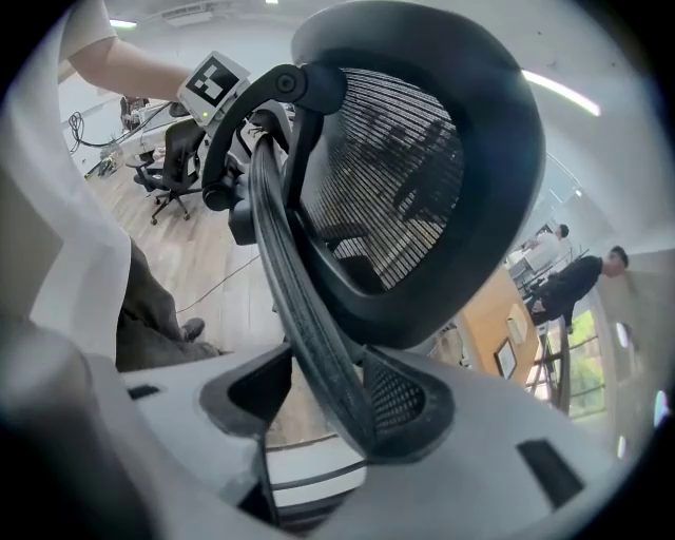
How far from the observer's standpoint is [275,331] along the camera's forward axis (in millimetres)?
989

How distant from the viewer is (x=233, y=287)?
3.484ft

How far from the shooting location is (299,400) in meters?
0.786

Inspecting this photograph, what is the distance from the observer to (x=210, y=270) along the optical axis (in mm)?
1066

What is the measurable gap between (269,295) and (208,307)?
1.460 feet

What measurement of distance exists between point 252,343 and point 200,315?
413 millimetres

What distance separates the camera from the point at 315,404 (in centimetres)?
79.0

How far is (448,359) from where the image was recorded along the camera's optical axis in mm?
1191

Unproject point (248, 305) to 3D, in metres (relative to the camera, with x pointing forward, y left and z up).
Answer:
(1.029, 0.577, -0.258)

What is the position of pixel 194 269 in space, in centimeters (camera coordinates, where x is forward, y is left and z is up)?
(102.7, 106.9, -0.7)

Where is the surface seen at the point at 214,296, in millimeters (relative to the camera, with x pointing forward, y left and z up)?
(979, 826, -202)

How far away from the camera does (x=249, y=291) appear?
1083mm

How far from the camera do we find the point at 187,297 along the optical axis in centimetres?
90.8

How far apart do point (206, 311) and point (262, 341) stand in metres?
0.445

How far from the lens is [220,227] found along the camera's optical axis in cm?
130.2
